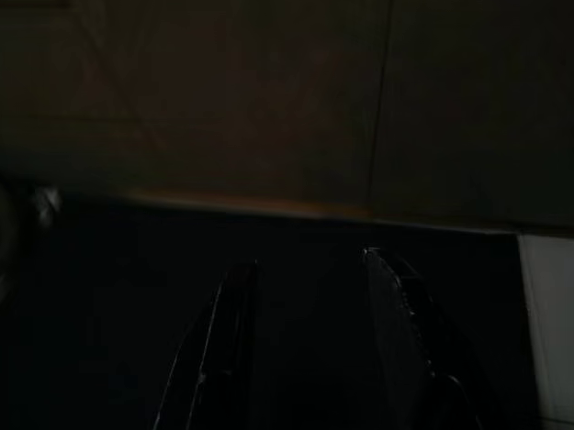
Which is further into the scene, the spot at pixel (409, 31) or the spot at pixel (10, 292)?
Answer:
spot at pixel (10, 292)
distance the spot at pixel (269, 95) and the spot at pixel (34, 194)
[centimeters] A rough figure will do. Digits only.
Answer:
79
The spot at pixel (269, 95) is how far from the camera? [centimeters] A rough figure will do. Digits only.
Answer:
63
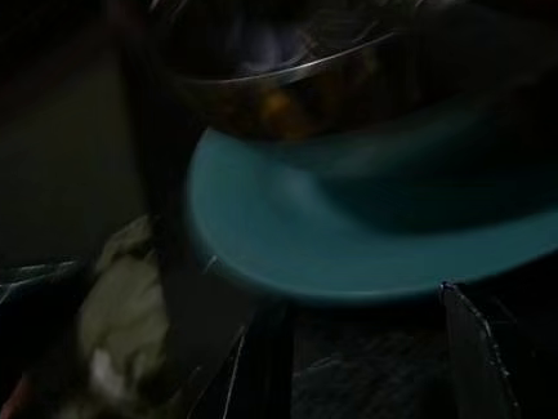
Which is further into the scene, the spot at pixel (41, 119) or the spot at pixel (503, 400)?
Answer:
spot at pixel (41, 119)
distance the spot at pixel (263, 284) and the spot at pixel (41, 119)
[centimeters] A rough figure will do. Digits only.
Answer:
84
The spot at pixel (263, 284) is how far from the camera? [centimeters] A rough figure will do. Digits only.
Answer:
16
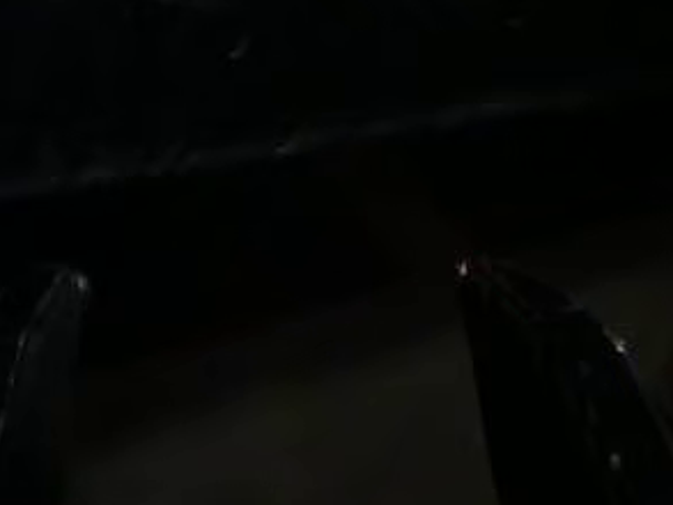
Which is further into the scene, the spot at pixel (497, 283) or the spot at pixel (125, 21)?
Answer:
spot at pixel (125, 21)
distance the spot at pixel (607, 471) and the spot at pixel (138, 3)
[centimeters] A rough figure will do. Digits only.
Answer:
12
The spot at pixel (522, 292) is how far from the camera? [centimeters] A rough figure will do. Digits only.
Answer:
10
